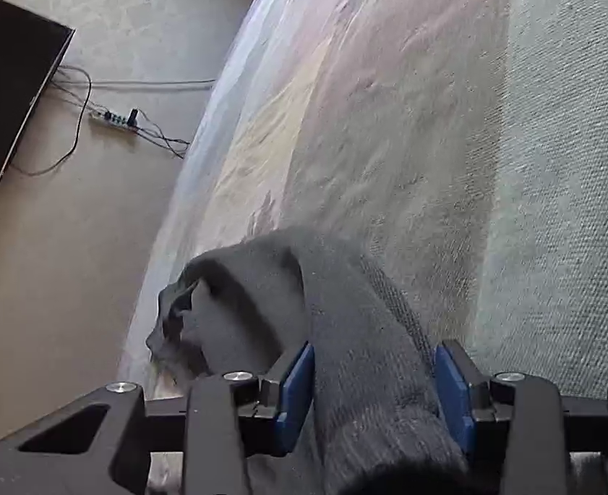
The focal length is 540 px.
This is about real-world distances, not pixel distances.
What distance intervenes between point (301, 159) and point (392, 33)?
0.118m

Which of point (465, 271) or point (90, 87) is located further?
point (90, 87)

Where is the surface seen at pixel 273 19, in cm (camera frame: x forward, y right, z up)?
(92.1, -6.4, 41.2)

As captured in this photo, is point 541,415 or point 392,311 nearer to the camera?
point 541,415

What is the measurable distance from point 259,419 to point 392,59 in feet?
0.803

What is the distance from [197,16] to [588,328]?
259.4 cm

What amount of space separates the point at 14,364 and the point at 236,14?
1.874 m

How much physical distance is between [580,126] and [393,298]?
0.087 meters

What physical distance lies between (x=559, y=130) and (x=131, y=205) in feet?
7.074

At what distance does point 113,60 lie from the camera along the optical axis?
2200mm

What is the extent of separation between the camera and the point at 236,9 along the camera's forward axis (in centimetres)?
246.5

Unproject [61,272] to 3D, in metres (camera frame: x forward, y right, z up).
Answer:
(1.995, -0.973, -0.103)

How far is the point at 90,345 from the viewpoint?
199.5 centimetres

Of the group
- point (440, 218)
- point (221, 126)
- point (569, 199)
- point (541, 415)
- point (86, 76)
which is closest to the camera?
point (541, 415)

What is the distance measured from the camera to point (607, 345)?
108 millimetres

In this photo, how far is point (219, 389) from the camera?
0.307 feet

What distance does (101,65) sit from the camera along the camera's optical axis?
2.175 metres

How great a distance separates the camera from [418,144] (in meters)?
0.230

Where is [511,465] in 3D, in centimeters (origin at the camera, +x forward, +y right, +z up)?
(6.4, 2.7, -2.9)

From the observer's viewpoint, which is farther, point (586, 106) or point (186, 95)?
point (186, 95)

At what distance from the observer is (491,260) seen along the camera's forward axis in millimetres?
159

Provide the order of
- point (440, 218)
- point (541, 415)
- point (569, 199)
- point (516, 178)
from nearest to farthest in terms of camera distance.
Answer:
point (541, 415) → point (569, 199) → point (516, 178) → point (440, 218)

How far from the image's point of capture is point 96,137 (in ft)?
6.986
